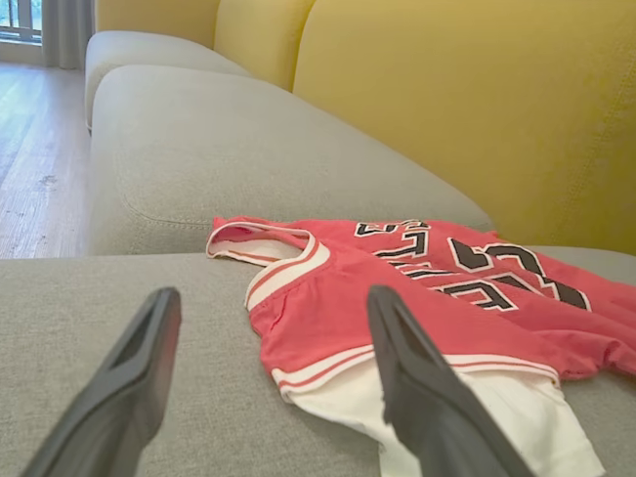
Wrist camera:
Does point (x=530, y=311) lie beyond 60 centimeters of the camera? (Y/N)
N
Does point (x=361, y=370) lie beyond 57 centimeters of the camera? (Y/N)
N
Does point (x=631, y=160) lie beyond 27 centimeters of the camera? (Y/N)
Y
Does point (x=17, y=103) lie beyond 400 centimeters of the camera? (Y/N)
N
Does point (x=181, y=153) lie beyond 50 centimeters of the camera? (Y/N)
Y
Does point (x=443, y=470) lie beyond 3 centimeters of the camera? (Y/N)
Y
